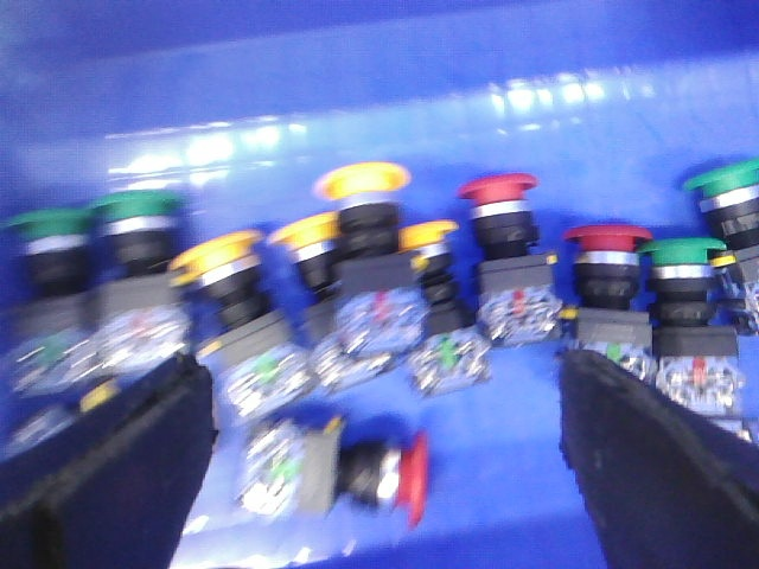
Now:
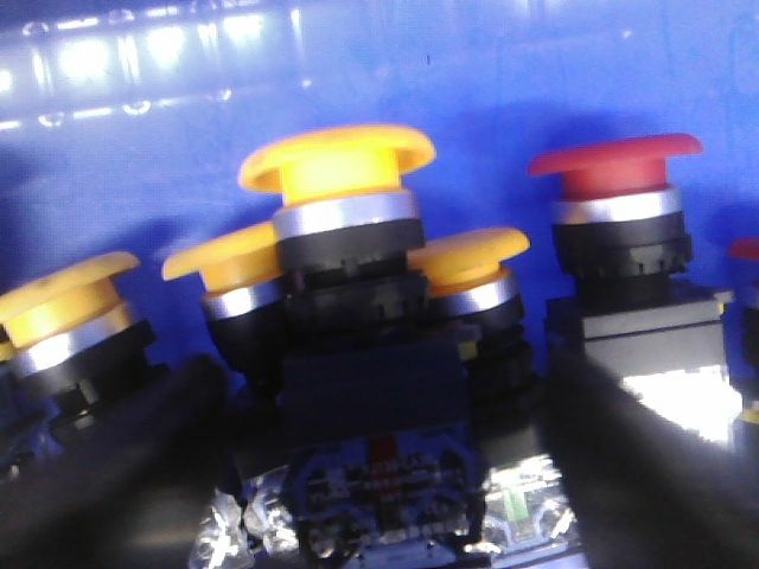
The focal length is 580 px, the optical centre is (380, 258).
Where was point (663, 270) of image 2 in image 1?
[522, 240]
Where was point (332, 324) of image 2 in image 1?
[360, 247]
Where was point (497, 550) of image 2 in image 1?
[442, 383]
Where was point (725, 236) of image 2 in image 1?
[566, 233]
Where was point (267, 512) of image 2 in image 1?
[323, 359]
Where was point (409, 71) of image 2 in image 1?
[395, 148]
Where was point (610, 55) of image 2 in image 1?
[499, 140]
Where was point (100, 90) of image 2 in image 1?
[230, 158]
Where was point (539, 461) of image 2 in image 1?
[462, 335]
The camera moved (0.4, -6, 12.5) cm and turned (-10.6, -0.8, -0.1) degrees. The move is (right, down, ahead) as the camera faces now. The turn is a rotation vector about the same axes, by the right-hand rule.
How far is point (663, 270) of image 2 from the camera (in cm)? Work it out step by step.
Match in image 1: (522, 240)
Lens distortion: small
Corrected for the turn = (522, 240) rotated by (10.6, 0.8, 0.1) degrees = (534, 131)
Parallax in y = 131 − 270 = -139 px
Pixels from centre = 131 − 258 = -127 px
Depth = (focal length × move down − pixels from centre × move ahead) / parallax = (580 × (-6) − (-127) × 12.5) / (-139) = (-3480 − (-1587.5)) / (-139) = -1892.5 / (-139) = 13.6 cm
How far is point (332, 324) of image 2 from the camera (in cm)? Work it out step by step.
Match in image 1: (360, 247)
Lens distortion: small
Corrected for the turn = (360, 247) rotated by (10.6, 0.8, 0.1) degrees = (368, 138)
Parallax in y = 138 − 324 = -186 px
Pixels from centre = 138 − 258 = -120 px
Depth = (focal length × move down − pixels from centre × move ahead) / parallax = (580 × (-6) − (-120) × 12.5) / (-186) = (-3480 − (-1500)) / (-186) = -1980 / (-186) = 10.6 cm
